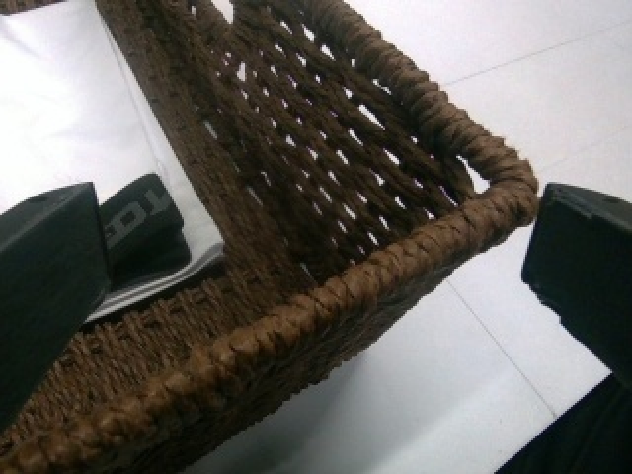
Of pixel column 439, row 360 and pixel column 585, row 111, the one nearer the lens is pixel column 439, row 360.
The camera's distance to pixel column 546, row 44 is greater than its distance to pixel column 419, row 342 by 165 millimeters.
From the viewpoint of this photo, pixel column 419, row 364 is 204 millimeters away.
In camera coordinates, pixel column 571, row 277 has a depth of 81 millimeters.
